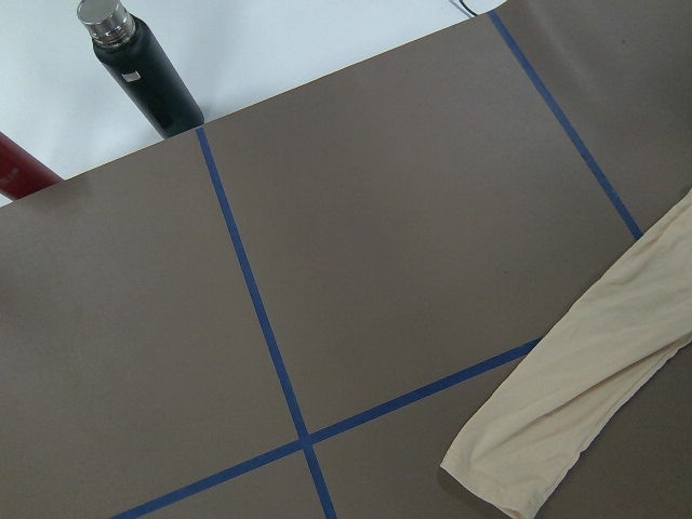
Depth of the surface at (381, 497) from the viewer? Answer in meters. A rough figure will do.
I'd say 0.47 meters.
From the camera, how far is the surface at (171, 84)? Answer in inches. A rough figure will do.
About 26 inches.
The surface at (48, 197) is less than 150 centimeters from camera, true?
yes
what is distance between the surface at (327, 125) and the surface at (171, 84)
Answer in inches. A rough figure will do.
The distance is about 8 inches.
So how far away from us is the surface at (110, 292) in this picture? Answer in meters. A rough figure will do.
Estimated at 0.57 meters.
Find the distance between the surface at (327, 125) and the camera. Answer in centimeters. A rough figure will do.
About 61 centimeters from the camera.
